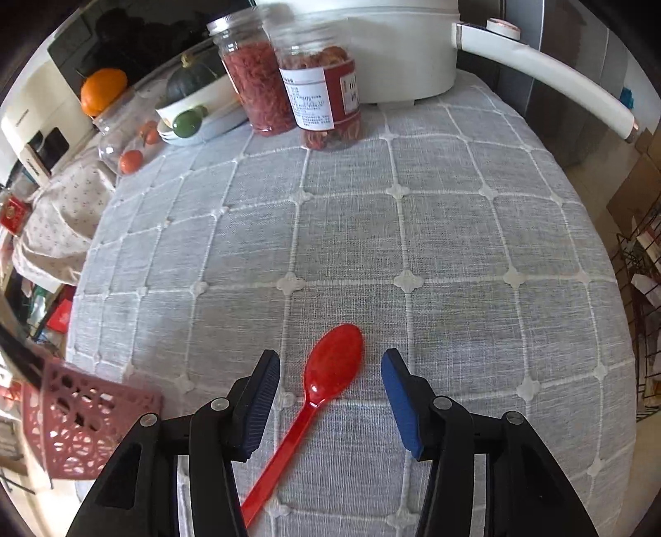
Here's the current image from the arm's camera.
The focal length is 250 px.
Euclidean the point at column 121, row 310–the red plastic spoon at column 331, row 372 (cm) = 21.1
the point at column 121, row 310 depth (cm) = 18.2
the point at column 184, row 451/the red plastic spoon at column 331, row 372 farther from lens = red plastic spoon at column 331, row 372
